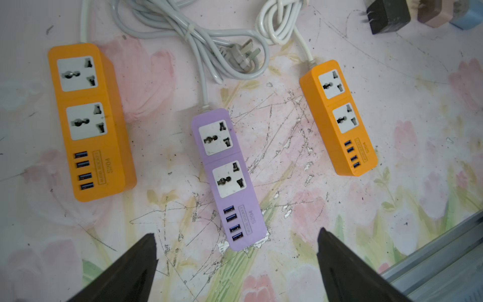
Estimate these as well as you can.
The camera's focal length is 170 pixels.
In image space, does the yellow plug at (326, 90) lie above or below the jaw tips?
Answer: In the image, the yellow plug at (326, 90) is above the jaw tips.
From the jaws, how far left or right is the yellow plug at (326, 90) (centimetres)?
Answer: For the yellow plug at (326, 90): 12.5 centimetres to the right.
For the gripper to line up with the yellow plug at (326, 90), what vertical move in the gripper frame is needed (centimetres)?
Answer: Offset is 4.7 centimetres up.
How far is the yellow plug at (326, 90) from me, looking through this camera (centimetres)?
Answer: The depth is 24.0 centimetres.
